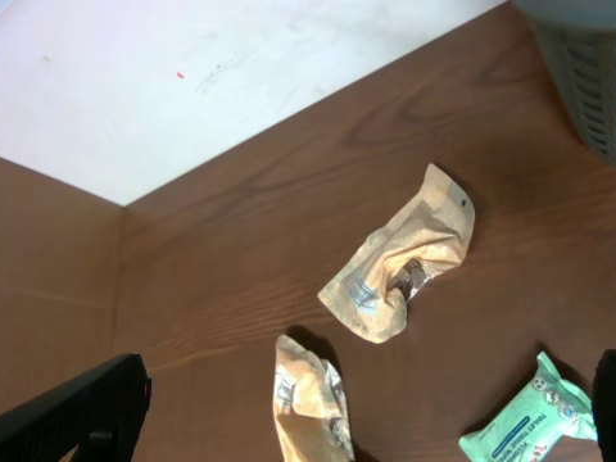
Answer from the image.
Operator: how far is it the spot at pixel (119, 438) to the spot at pixel (258, 216)
[A] 586 millimeters [B] 872 millimeters
Robot: A
Operator: how far is it the spot at pixel (358, 395) to the spot at pixel (573, 230)
[A] 579 millimeters [B] 300 millimeters [C] 156 millimeters [D] 81 millimeters
Robot: B
Operator: how far is it the spot at pixel (216, 413) to the spot at pixel (579, 356)
[A] 465 millimeters [B] 695 millimeters [C] 1038 millimeters [D] 312 millimeters
Robot: A
Operator: Compute the depth difference, the spot at pixel (579, 356) minus the spot at pixel (119, 438).
[A] 283 millimeters [B] 130 millimeters [C] 615 millimeters [D] 60 millimeters
Robot: A
Operator: Tell me whether the spot at pixel (573, 230) is closer to the camera than the spot at pixel (358, 395).
[A] No [B] Yes
Robot: B
Operator: Report the depth value at the spot at pixel (266, 117).
[A] 1450 millimeters [B] 2986 millimeters [C] 704 millimeters [D] 6150 millimeters
Robot: C
